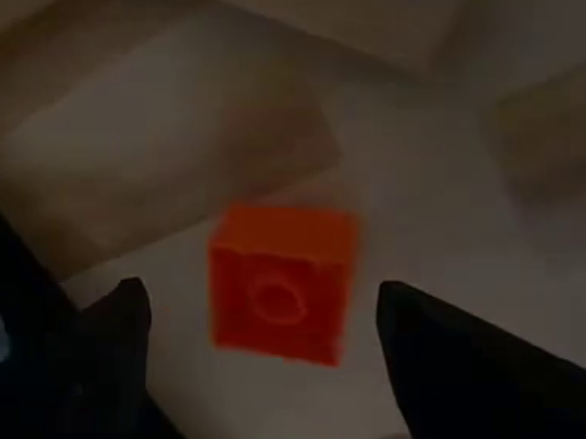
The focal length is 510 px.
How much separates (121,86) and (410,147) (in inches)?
2.74

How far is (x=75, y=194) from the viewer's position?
13.7 cm

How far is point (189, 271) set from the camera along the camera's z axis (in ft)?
0.476

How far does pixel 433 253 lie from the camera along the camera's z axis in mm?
130

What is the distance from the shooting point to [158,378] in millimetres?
173

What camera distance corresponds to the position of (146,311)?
9.6 cm

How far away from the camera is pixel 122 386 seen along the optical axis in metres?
0.081

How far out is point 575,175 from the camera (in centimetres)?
11.6

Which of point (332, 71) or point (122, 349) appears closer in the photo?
point (122, 349)

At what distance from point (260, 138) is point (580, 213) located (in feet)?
0.238

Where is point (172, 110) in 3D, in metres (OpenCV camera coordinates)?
(-0.029, -0.027, 0.120)

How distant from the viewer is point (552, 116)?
0.360ft

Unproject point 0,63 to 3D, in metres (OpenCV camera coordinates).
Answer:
(-0.074, -0.040, 0.120)

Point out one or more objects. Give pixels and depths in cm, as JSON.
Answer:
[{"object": "orange-red block", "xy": [285, 283], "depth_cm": 11.2}]

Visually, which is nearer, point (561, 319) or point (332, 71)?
point (332, 71)

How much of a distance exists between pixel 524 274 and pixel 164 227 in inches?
3.62

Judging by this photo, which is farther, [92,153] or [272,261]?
[92,153]
